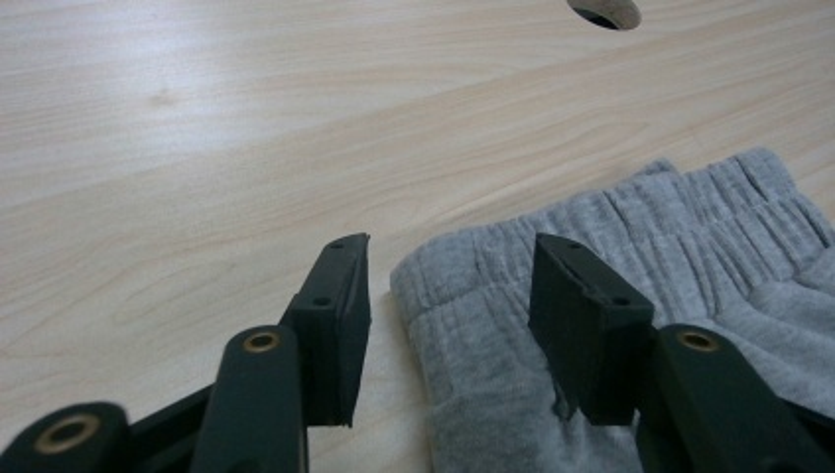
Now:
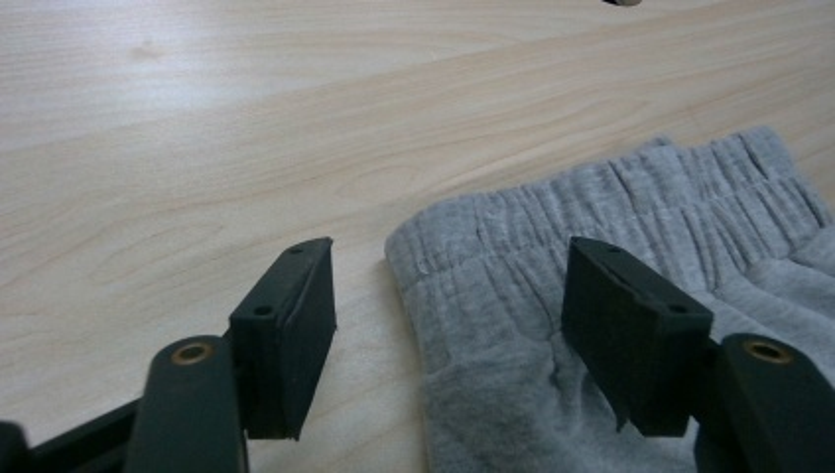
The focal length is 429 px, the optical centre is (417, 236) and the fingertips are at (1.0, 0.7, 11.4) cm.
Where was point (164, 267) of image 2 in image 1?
[180, 305]
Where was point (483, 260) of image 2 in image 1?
[483, 292]
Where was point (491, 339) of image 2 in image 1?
[492, 371]
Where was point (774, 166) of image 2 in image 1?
[774, 187]
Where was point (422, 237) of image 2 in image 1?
[423, 271]
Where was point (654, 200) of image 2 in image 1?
[650, 228]
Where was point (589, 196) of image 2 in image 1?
[586, 225]
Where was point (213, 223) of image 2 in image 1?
[226, 262]
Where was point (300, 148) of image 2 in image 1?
[308, 185]
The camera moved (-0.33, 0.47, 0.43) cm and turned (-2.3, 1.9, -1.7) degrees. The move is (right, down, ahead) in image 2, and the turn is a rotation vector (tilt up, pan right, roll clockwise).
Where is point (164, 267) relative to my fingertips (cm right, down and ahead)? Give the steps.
Same point in image 1: (180, 305)
Lens distortion: small
Corrected for the turn = (180, 305) rotated by (2.3, -1.9, 1.7) degrees = (161, 281)
Shift in y = 281 - 267 = 14 px
Pixels from centre = 281 - 236 = 45 px
Depth = (focal length * move down - pixels from centre * move ahead) / shift = (429 * 0.47 - 45 * 0.43) / 14 = (201.63 - 19.35) / 14 = 182.28 / 14 = 13.0 cm
Right of the camera = (x - centre x) * depth / focal length = (164 - 417) * 13.0 / 429 = -7.7 cm
Down from the camera = (y - centre y) * depth / focal length = (267 - 236) * 13.0 / 429 = 0.9 cm
Offset = (right, down, depth) - fingertips = (-7.7, 0.9, 13.0) - (1.0, 0.7, 11.4) = (-8.7, 0.2, 1.6) cm
Would closing now pinch that exact spot? no
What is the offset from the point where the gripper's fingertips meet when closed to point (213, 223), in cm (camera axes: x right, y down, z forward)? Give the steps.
Same point in image 1: (226, 262)
Lens distortion: small
Corrected for the turn = (226, 262) rotated by (2.3, -1.9, 1.7) degrees = (209, 239)
Shift in y = 239 - 223 = 16 px
Pixels from centre = 239 - 236 = 3 px
Depth = (focal length * move down - pixels from centre * move ahead) / shift = (429 * 0.47 - 3 * 0.43) / 16 = (201.63 - 1.29) / 16 = 200.34 / 16 = 12.5 cm
Right of the camera = (x - centre x) * depth / focal length = (213 - 417) * 12.5 / 429 = -5.9 cm
Down from the camera = (y - centre y) * depth / focal length = (223 - 236) * 12.5 / 429 = -0.4 cm
Offset = (right, down, depth) - fingertips = (-5.9, -0.4, 12.5) - (1.0, 0.7, 11.4) = (-6.9, -1.1, 1.1) cm
Would closing now pinch that exact spot? no
